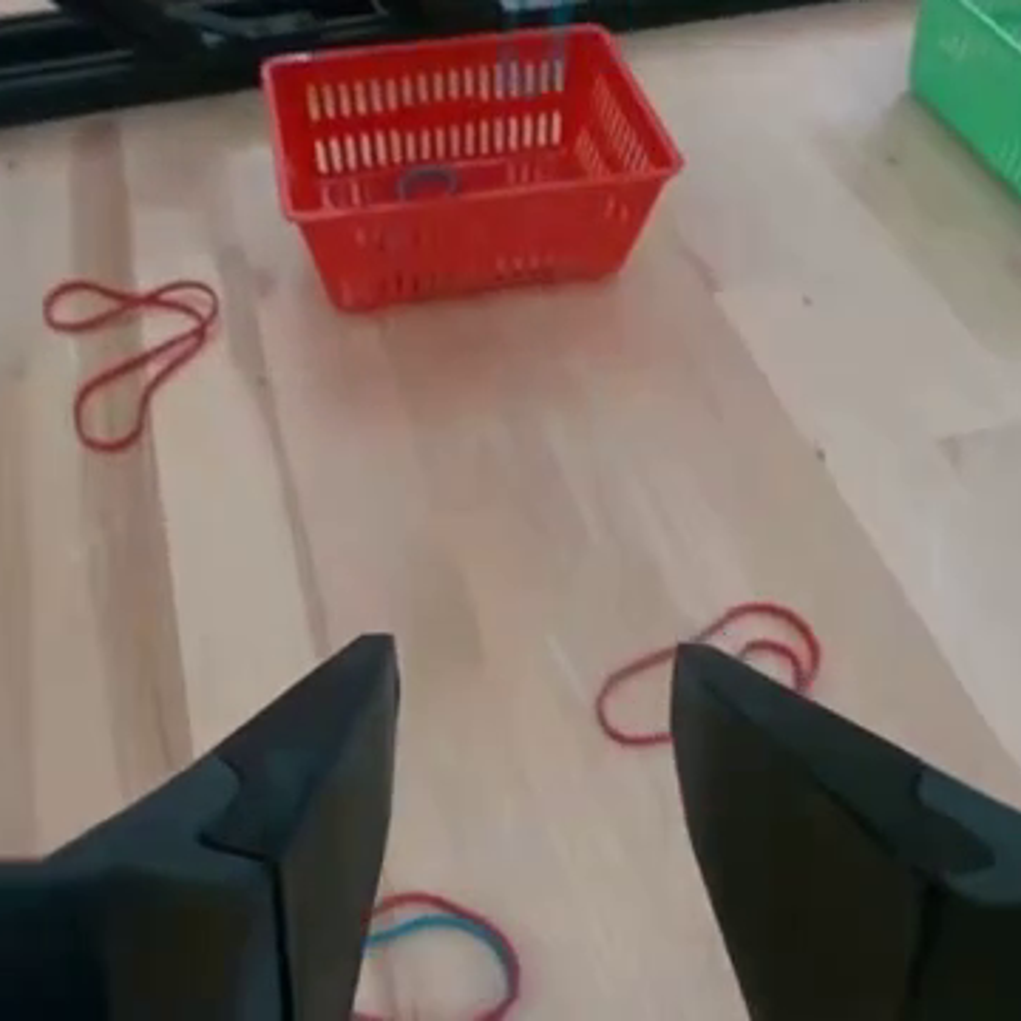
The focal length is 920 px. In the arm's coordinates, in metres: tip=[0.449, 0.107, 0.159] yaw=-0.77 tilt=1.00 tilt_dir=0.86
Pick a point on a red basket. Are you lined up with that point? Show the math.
Red basket: pixel (466, 157)
Where the gripper would land if it went straight down: (543, 956)
Gap right in the image ≈ -0.019 m
Gap up in the image ≈ 0.346 m
Image right, in the arm's axes = (cos(yaw), sin(yaw)) = (cos(-0.77), sin(-0.77)) = (0.718, -0.696)
Image up, in the arm's axes = (-sin(yaw), cos(yaw)) = (0.696, 0.718)
Move = gap right * image right + gap up * image up = -0.019 * (0.718, -0.696) + 0.346 * (0.696, 0.718) = (0.227, 0.262) m
New position = tip + move = (0.449, 0.107) + (0.227, 0.262) = (0.676, 0.369) m
Length of the move = sqrt(0.227^2 + 0.262^2) = 0.347 m
Lined up (within 0.02 m)? 0.347 >= 0.02, so no
